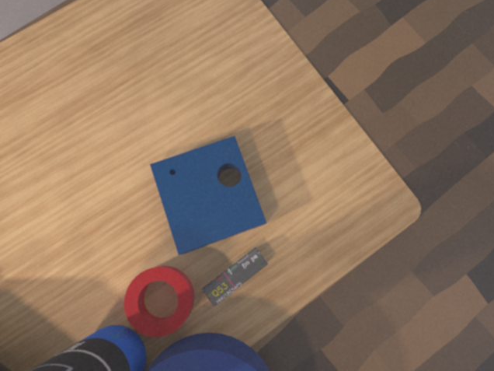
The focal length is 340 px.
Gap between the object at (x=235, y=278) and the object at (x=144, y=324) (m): 0.008
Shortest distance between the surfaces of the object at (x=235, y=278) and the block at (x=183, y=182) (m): 0.016
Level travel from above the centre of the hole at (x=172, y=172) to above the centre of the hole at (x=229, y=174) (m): 0.048
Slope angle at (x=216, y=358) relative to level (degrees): 0
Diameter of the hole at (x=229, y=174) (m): 0.021
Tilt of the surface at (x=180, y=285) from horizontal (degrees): 0
